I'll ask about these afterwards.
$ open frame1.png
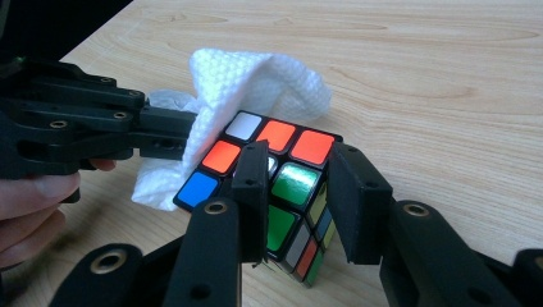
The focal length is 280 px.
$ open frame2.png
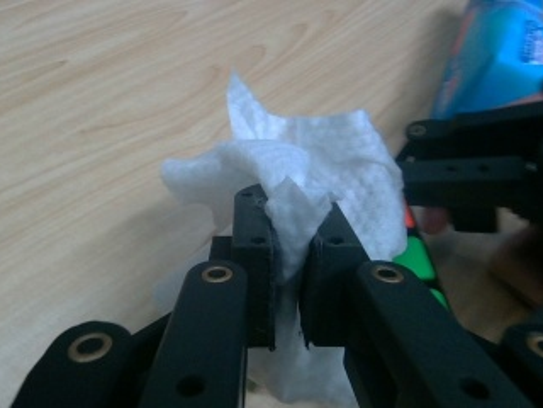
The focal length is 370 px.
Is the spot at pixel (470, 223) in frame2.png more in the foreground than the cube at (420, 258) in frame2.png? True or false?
False
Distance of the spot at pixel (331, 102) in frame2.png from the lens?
Looks like 0.243 metres.
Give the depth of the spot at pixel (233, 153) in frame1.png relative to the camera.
I'd say 0.107 metres.
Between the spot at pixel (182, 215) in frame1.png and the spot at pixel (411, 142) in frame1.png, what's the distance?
It's about 0.150 metres.
